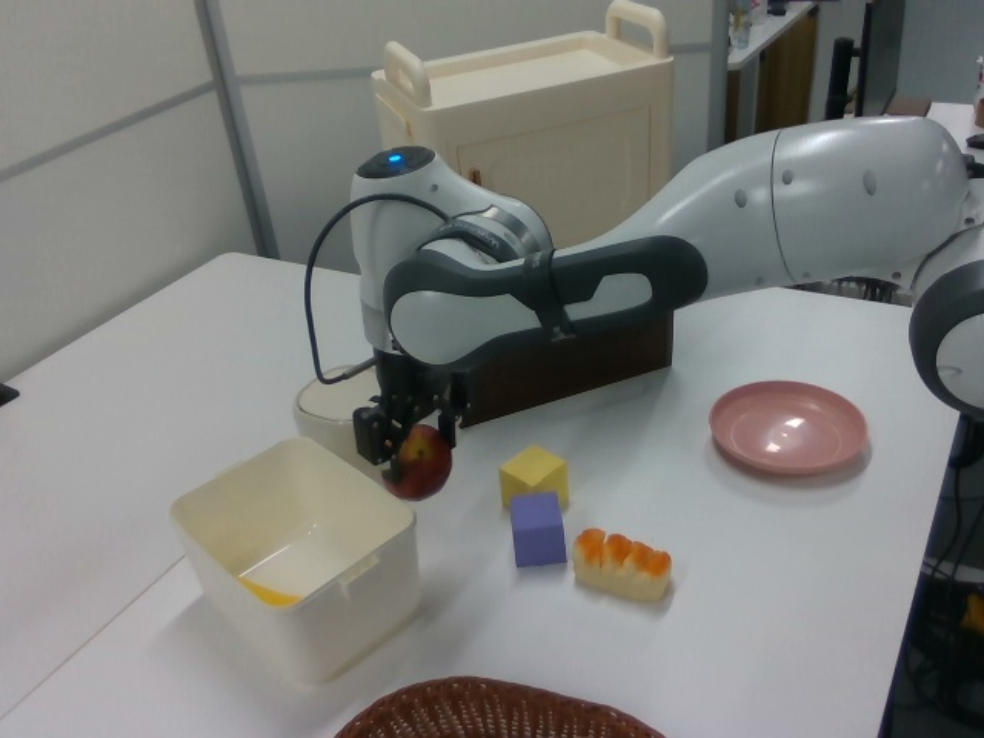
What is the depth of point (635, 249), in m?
0.65
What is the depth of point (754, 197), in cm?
63.5
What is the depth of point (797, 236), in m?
0.63
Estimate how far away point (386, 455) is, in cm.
95.0
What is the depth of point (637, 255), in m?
0.65
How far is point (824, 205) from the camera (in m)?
0.61
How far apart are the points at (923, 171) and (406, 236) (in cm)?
40.1
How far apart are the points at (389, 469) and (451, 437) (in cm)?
8.4
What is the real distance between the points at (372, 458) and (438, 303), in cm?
27.8
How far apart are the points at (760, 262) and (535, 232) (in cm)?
20.9
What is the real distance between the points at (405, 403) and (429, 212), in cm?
22.0
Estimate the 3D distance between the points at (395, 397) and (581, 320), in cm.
29.2
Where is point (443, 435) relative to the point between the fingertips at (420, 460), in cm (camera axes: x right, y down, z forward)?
2.4, -2.5, 1.7
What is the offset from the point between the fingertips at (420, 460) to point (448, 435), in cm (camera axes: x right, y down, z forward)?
2.9, -2.6, 1.0
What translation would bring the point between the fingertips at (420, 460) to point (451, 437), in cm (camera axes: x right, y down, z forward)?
3.3, -2.4, 0.6
